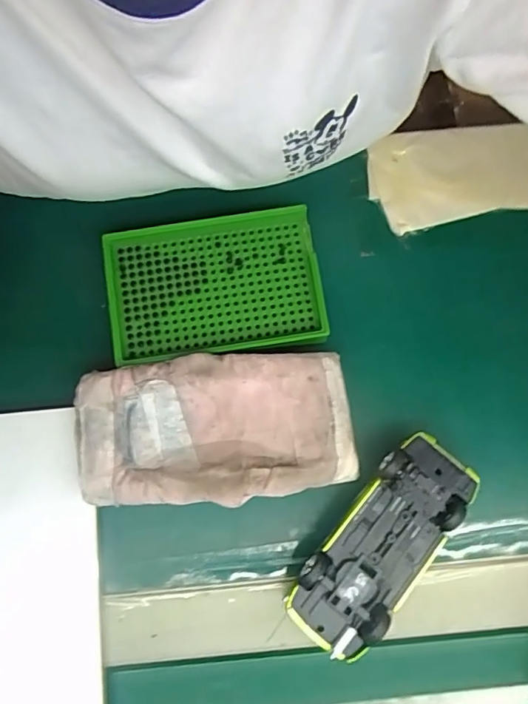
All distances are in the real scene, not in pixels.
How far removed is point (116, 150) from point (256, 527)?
238mm

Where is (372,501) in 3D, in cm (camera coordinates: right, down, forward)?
(6.4, 8.8, 31.0)

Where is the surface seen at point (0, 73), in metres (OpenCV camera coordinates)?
(-0.109, -0.115, 0.218)

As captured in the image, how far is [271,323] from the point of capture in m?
0.35

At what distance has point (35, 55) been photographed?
21.4 centimetres

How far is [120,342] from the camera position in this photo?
338 mm

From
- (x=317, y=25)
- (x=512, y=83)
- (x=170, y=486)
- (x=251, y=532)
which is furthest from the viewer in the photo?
(x=251, y=532)

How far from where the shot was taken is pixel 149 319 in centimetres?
35.0

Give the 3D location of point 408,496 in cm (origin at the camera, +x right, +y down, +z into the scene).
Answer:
(8.6, 8.6, 31.3)

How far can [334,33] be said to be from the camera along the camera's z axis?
21.2 cm

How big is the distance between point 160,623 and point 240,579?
0.06 metres

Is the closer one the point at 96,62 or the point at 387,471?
the point at 96,62

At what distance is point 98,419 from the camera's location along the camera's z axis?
0.32 m

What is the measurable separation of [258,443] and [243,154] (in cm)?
16.9

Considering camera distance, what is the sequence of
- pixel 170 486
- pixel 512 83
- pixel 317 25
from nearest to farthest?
pixel 317 25, pixel 512 83, pixel 170 486

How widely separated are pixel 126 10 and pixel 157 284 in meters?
0.19

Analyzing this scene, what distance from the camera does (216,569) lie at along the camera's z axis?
335mm

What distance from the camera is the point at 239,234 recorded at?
14.15 inches

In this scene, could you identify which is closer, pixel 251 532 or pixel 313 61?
pixel 313 61

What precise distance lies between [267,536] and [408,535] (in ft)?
0.29

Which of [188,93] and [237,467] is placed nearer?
[188,93]

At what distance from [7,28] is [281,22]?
105 millimetres

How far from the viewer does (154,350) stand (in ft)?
1.14
